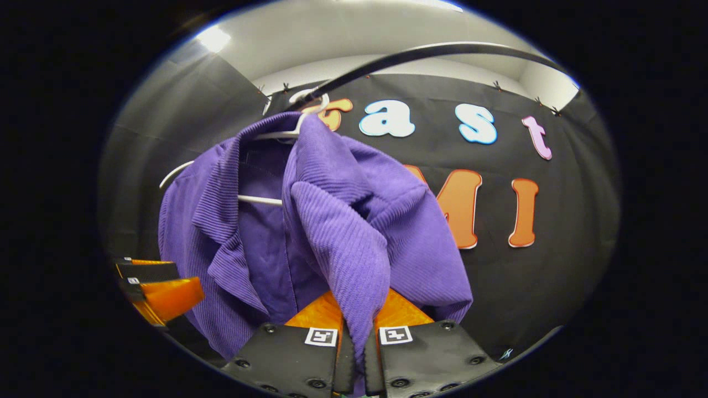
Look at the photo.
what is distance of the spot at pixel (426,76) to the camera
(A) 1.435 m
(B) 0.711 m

B

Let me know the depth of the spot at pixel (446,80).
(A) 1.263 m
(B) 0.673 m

B

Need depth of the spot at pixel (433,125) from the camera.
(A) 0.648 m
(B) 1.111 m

A

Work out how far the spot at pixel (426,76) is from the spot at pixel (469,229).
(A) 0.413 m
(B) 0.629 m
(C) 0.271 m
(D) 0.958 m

D

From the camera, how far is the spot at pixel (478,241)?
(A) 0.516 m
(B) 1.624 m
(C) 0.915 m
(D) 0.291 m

A

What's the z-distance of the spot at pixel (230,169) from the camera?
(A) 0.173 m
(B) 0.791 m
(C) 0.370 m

A

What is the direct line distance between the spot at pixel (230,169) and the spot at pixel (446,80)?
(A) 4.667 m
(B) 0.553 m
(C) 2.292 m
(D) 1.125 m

D

